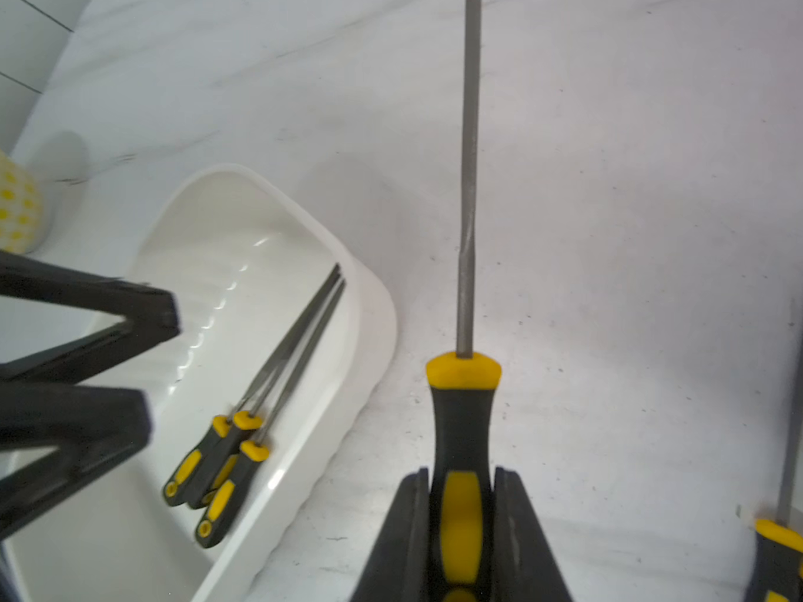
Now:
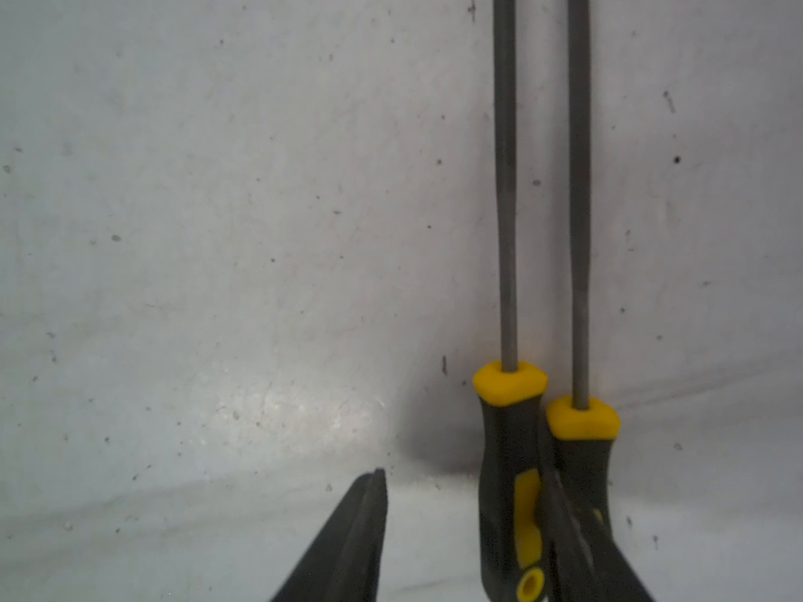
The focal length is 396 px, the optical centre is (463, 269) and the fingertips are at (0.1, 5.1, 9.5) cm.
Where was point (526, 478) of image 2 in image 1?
[777, 599]
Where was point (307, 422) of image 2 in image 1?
[637, 511]
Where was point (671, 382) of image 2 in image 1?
out of view
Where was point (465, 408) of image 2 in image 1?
[747, 545]
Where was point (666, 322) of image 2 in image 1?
out of view
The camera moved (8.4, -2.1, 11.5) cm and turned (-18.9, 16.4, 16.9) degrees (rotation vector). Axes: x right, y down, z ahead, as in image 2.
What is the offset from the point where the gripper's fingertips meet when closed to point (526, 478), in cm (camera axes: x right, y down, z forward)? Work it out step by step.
Same point in image 1: (777, 599)
Lens distortion: small, but non-square pixels can throw off triangulation
Depth ≈ 9.7 cm
Right of the camera ≈ 1.6 cm
Down from the camera ≈ 4.8 cm
Offset = (right, down, depth) − fingertips = (1.6, 4.8, 9.7) − (0.1, 5.1, 9.5) = (1.5, -0.3, 0.2) cm
Between the fingers? yes
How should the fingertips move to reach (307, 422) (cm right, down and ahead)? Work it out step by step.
Same point in image 1: (637, 511)
Lens distortion: small
Without the rotation = (637, 511) rotated by (18.9, -16.4, -16.9) degrees = (536, 313)
Parallax in x = 536 − 307 = 229 px
Pixels from centre = 536 − 463 = 73 px
Depth = (focal length × move right − pixels from centre × move ahead) / parallax = (396 × 8.4 − 73 × 11.5) / 229 = (3326.4 − 839.5) / 229 = 2486.9 / 229 = 10.9 cm
Right of the camera ≈ -4.3 cm
Down from the camera ≈ 3.9 cm
Offset = (right, down, depth) − fingertips = (-4.3, 3.9, 10.9) − (0.1, 5.1, 9.5) = (-4.4, -1.2, 1.4) cm
Between the fingers? no
